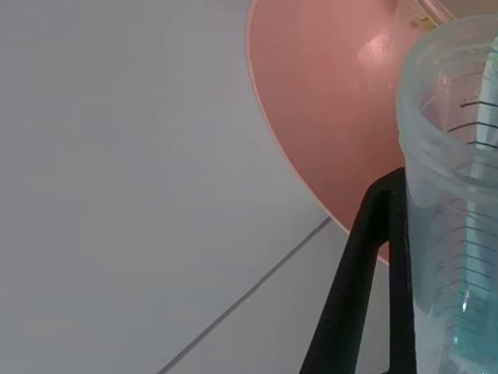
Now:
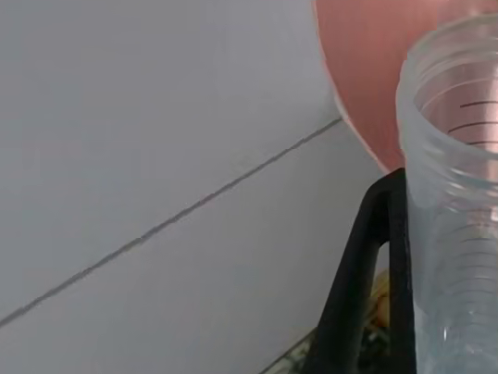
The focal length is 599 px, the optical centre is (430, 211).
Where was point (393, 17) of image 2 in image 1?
[345, 92]
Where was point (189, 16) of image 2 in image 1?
[144, 143]
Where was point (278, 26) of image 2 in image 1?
[244, 131]
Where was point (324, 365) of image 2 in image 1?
on the gripper
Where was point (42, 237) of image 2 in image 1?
out of view
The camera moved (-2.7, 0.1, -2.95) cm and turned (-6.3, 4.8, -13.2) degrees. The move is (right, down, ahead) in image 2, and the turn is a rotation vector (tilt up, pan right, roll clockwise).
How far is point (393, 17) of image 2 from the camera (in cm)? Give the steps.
Same point in image 1: (345, 92)
Lens distortion: small
Without the rotation = (345, 92) rotated by (6.3, -4.8, 13.2) degrees = (329, -3)
Parallax in x = 329 - 393 = -64 px
Pixels from centre = 329 - 430 = -101 px
Depth = (focal length * move right - pixels from centre * move ahead) / parallax = (599 * (-2.7) - (-101) * (-2.95)) / (-64) = (-1617.3 - 297.95) / (-64) = -1915.25 / (-64) = 29.9 cm
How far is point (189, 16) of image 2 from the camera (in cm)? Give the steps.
Same point in image 1: (144, 143)
Lens distortion: small
Without the rotation = (144, 143) rotated by (6.3, -4.8, 13.2) degrees = (105, -4)
Parallax in x = 105 - 189 = -84 px
Pixels from centre = 105 - 430 = -325 px
Depth = (focal length * move right - pixels from centre * move ahead) / parallax = (599 * (-2.7) - (-325) * (-2.95)) / (-84) = (-1617.3 - 958.75) / (-84) = -2576.05 / (-84) = 30.7 cm
